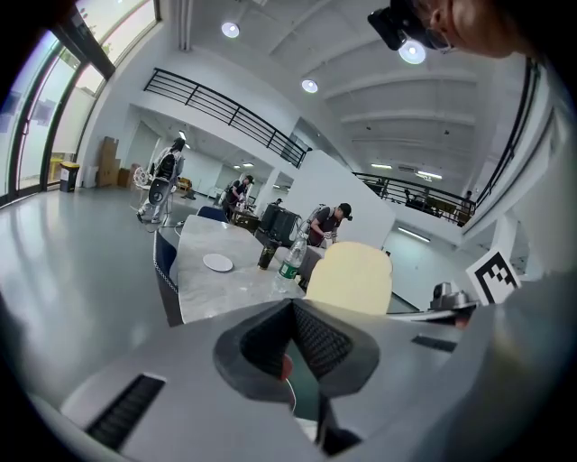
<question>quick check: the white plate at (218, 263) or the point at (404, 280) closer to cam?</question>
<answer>white plate at (218, 263)</answer>
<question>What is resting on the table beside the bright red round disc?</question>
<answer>The round disc on the table is white rather than red, and a bottle stands on the table near it.</answer>
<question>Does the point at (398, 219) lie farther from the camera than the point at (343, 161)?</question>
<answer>Nope</answer>
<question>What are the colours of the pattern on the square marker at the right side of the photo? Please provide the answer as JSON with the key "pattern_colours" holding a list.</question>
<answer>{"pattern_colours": ["black", "white"]}</answer>
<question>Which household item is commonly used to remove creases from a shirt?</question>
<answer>A clothes iron</answer>
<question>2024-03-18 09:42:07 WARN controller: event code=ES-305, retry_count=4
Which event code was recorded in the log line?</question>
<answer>The recorded event code was ES-305.</answer>
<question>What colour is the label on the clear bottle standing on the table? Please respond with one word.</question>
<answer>Green</answer>
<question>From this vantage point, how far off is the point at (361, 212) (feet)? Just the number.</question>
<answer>9.8</answer>
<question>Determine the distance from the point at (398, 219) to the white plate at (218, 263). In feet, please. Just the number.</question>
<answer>16.7</answer>
